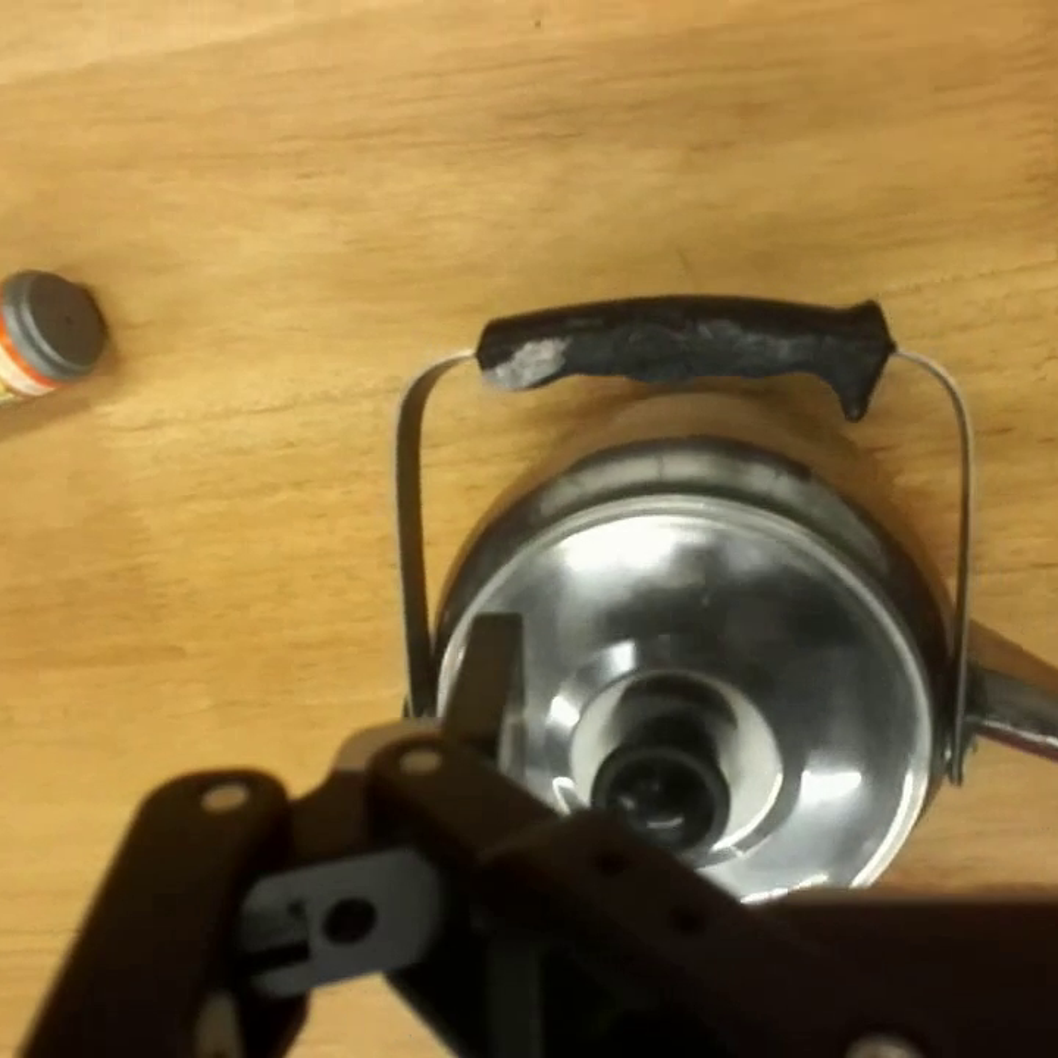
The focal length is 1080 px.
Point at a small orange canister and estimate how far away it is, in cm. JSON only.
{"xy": [12, 343], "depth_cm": 25.4}
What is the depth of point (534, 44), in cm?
24.4
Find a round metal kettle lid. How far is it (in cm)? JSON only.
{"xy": [723, 714], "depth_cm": 18.6}
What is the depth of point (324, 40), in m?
0.250
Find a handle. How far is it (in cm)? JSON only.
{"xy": [653, 340], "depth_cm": 19.4}
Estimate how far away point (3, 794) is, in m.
0.331
